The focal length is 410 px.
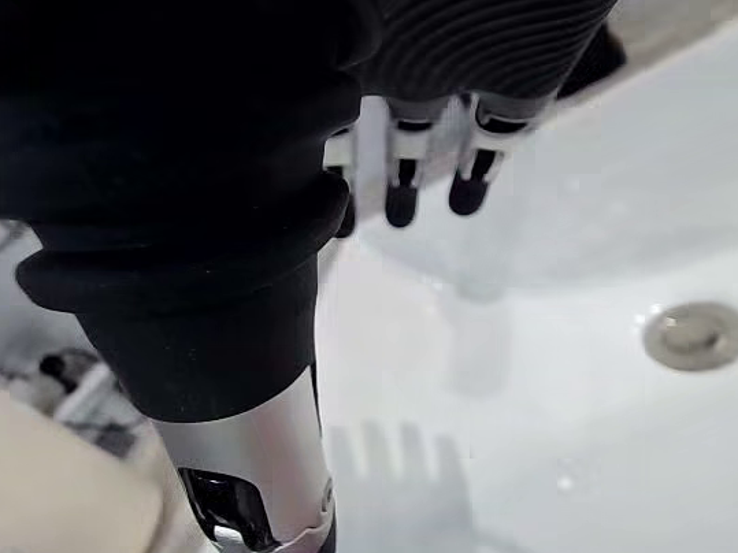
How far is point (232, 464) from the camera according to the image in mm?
73

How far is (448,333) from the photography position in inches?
14.77

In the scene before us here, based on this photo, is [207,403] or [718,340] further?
[718,340]

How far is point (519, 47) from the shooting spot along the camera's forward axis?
66 mm

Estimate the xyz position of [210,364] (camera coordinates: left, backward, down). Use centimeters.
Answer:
(2.4, -6.3, 1.3)

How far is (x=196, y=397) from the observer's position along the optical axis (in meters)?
0.07

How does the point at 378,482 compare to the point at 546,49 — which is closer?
the point at 546,49

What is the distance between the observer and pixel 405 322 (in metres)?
0.39

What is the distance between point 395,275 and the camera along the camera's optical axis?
1.310 ft

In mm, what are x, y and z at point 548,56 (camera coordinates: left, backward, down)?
(-30, -69, -37)

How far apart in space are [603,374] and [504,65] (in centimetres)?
28.0

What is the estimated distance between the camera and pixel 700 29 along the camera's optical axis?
0.908ft

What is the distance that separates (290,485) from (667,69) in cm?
30.9

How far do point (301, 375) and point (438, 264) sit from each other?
0.32 meters

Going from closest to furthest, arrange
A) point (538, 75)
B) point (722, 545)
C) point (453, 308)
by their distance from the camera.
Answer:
point (538, 75) < point (722, 545) < point (453, 308)

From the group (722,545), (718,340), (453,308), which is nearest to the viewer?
(722,545)

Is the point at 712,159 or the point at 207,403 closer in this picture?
the point at 207,403

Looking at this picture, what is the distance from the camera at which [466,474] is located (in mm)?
261

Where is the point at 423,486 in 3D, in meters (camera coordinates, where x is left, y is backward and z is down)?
(-0.035, -0.260, 0.132)

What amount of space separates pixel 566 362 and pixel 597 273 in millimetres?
76

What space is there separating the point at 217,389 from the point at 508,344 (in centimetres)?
31.6

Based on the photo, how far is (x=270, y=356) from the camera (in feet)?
0.22

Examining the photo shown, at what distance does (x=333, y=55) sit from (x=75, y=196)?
35mm
